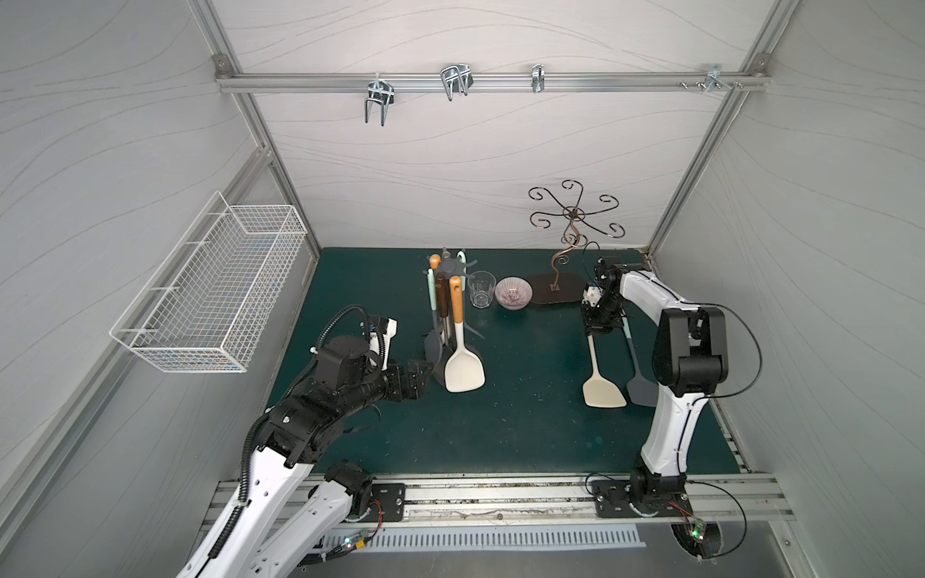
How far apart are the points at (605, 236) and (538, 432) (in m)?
0.497
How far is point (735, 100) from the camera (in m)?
0.856
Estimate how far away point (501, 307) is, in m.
1.054
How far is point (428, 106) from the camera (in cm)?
88.3
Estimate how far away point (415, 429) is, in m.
0.848
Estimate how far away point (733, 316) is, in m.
0.535
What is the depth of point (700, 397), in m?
0.574
